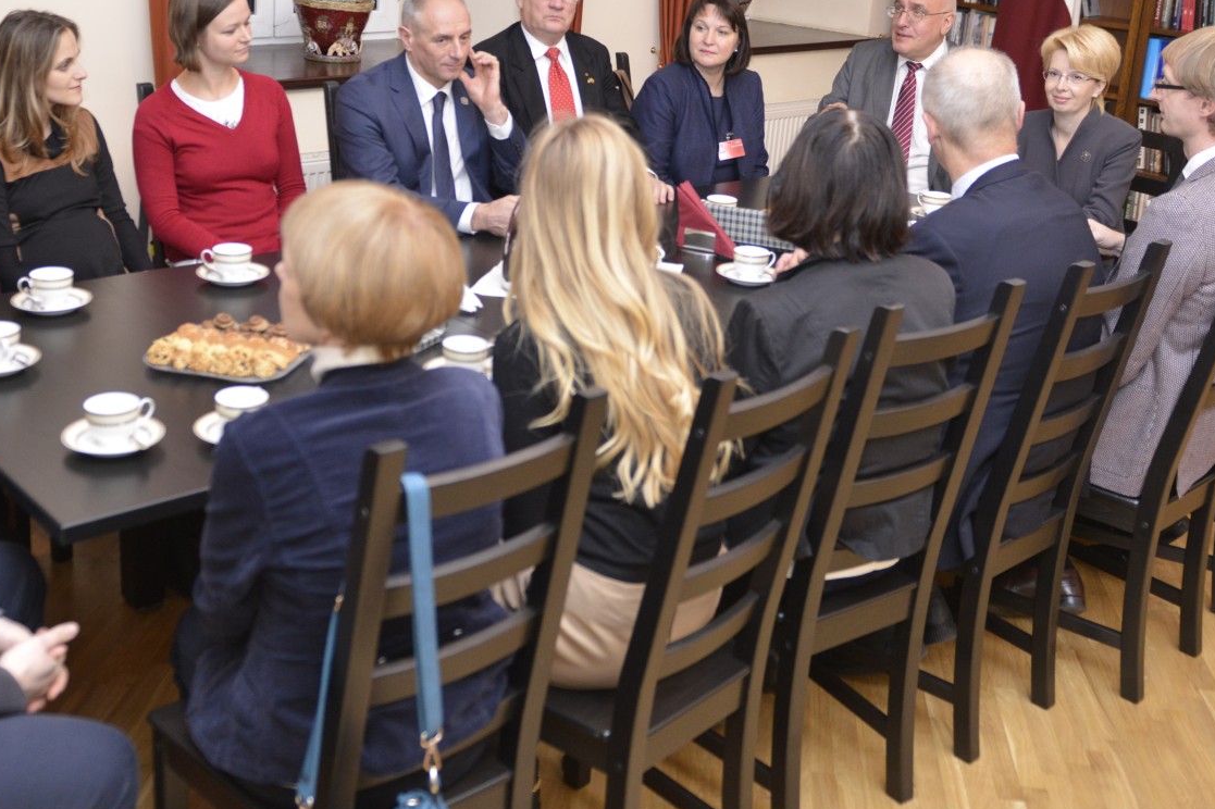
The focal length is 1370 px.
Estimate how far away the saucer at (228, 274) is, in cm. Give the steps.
Edge pixels: (195, 273), (270, 273)
Physical size ≈ 15.1 cm
Size in pixels = 270 − 195 = 75 px
Depth = focal length × physical size / size in pixels = 1370 × 15.1 / 75 = 275.8 cm
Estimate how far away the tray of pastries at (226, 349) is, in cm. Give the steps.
Edge pixels: (151, 343), (306, 354)
Physical size ≈ 25.8 cm
Size in pixels = √((306 − 151)² + (354 − 343)²) = 155 px
Depth = focal length × physical size / size in pixels = 1370 × 25.8 / 155 = 228.0 cm
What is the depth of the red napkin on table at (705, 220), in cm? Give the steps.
Edge pixels: (677, 186), (728, 260)
Physical size ≈ 21.4 cm
Size in pixels = √((728 − 677)² + (260 − 186)²) = 90 px
Depth = focal length × physical size / size in pixels = 1370 × 21.4 / 90 = 325.8 cm
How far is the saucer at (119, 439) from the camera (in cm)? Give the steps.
Edge pixels: (60, 438), (165, 435)
Physical size ≈ 15.1 cm
Size in pixels = √((165 − 60)² + (438 − 435)²) = 105 px
Depth = focal length × physical size / size in pixels = 1370 × 15.1 / 105 = 197.0 cm
